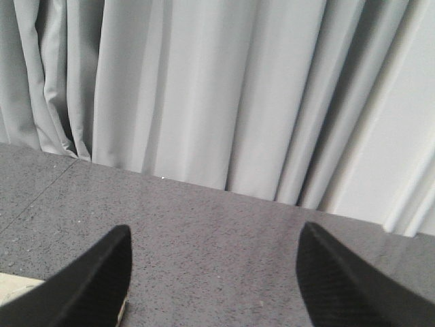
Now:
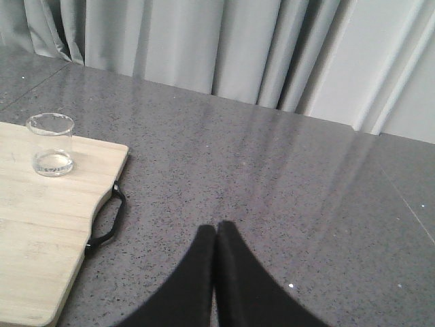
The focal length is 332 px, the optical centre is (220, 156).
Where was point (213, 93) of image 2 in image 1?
[227, 189]
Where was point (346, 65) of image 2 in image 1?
[374, 163]
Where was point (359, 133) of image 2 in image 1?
[391, 235]
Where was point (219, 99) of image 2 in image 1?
[233, 196]
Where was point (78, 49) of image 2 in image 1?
[85, 147]
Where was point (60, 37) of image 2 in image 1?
[67, 136]
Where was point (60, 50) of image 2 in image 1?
[67, 148]
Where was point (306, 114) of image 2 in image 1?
[330, 211]
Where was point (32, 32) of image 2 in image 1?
[38, 129]
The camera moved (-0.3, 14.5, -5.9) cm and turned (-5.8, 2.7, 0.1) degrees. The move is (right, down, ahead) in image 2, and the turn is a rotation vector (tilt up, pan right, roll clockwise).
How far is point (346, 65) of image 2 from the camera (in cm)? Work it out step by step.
Same point in image 1: (374, 163)
Lens distortion: small
With the camera's turn undone = (374, 163) rotated by (5.8, -2.7, -0.1) degrees = (356, 129)
Shift in y = 129 - 65 = 64 px
Pixels from centre = 129 - 156 = -27 px
Depth = (focal length · move down - pixels from centre · move ahead) / shift = (332 · 14.5 - (-27) · (-5.9)) / 64 = (4814 - 159.3) / 64 = 4654.7 / 64 = 72.7 cm
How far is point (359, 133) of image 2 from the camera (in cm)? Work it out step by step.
Same point in image 1: (391, 235)
Lens distortion: small
With the camera's turn undone = (391, 235) rotated by (5.8, -2.7, -0.1) degrees = (369, 199)
Shift in y = 199 - 133 = 66 px
Pixels from centre = 199 - 156 = 43 px
Depth = (focal length · move down - pixels from centre · move ahead) / shift = (332 · 14.5 - 43 · (-5.9)) / 66 = (4814 - (-253.7)) / 66 = 5067.7 / 66 = 76.8 cm
